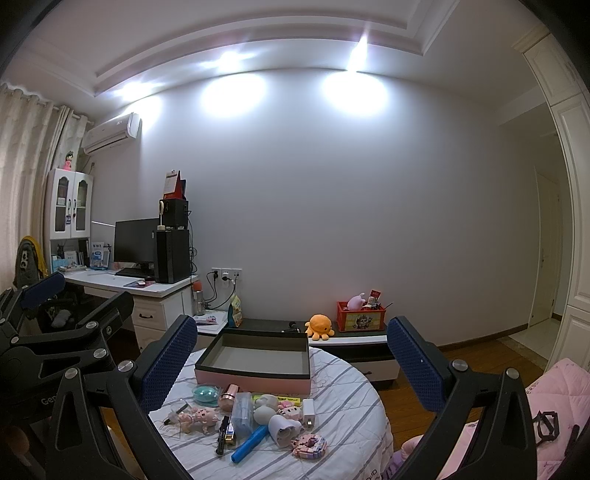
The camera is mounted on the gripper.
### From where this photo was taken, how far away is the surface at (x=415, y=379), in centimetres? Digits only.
7.6

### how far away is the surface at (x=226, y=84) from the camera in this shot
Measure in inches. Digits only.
62.5

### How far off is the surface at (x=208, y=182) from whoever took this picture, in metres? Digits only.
1.652

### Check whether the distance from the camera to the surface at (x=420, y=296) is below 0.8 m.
no

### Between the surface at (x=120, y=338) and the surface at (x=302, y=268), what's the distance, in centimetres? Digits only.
199.2

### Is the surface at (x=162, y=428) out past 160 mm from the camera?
yes

